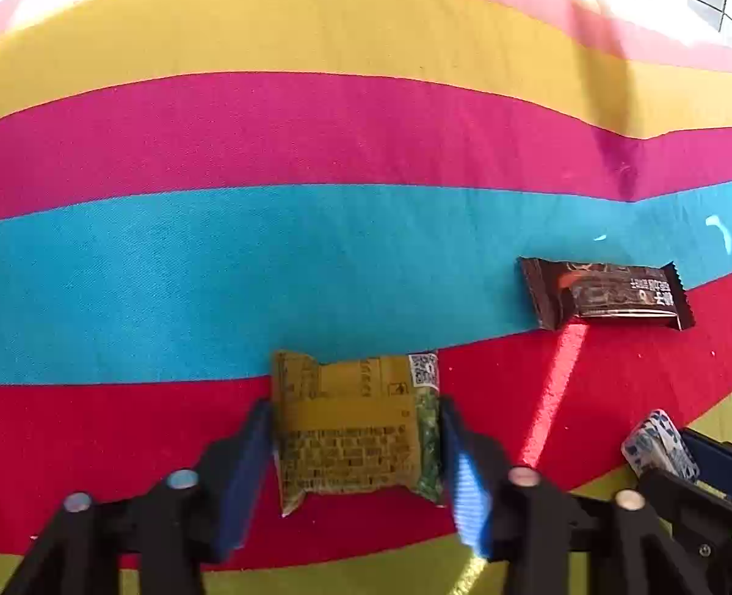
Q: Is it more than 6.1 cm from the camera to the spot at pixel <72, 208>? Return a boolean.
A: True
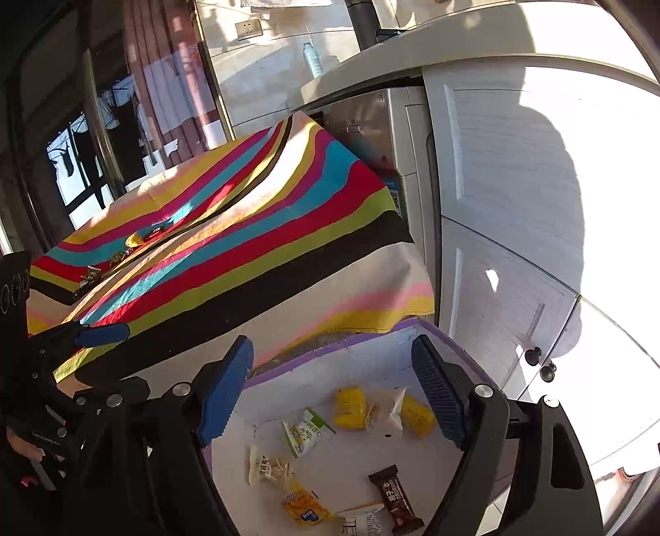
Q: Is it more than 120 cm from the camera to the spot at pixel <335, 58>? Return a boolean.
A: False
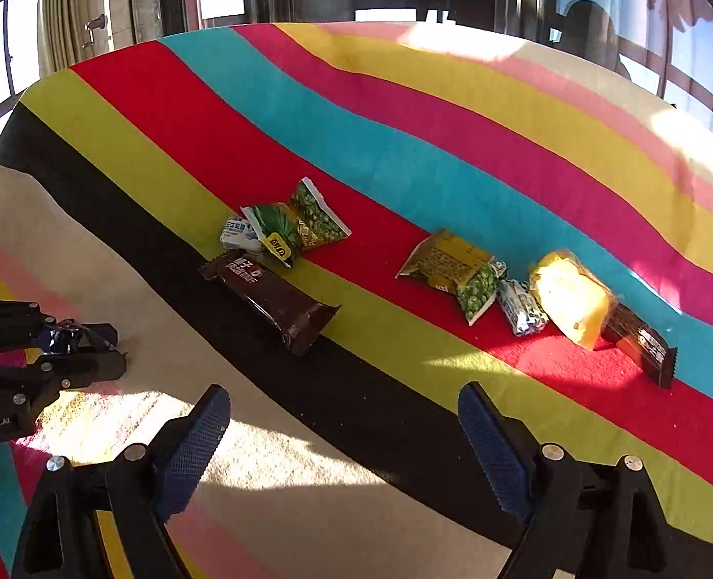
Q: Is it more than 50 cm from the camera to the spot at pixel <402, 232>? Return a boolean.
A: False
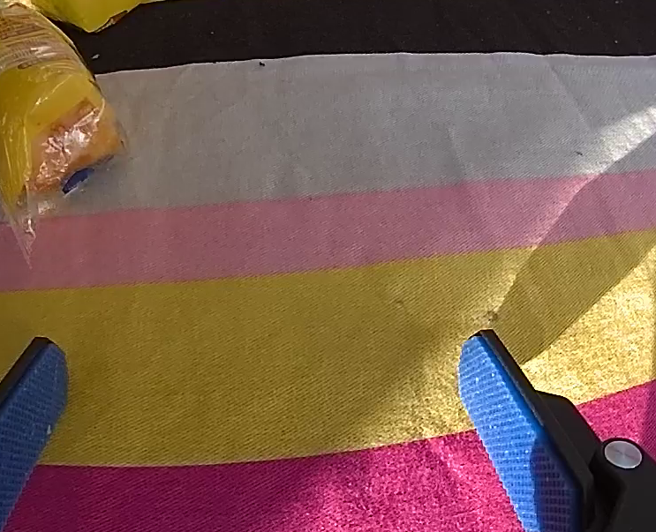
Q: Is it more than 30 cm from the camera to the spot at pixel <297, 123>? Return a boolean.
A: False
